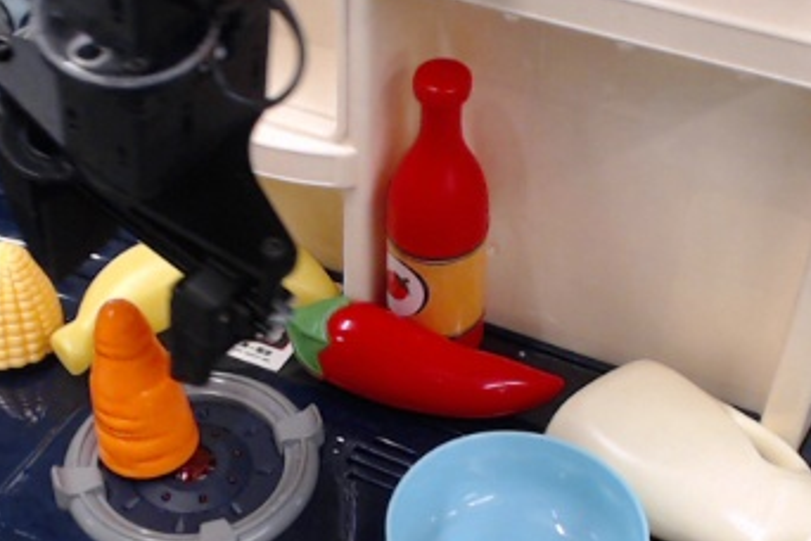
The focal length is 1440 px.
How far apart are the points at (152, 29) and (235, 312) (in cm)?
8.3
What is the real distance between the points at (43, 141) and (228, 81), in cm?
5.9
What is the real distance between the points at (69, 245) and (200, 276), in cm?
6.8
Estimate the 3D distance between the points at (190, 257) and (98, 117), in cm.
4.5
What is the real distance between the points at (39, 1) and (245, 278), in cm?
8.1
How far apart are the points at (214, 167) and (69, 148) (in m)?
0.035
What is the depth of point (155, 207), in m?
0.343
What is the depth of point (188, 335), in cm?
36.8
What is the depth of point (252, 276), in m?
0.357
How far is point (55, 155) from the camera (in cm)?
37.2
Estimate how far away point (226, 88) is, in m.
0.341
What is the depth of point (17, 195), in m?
0.379
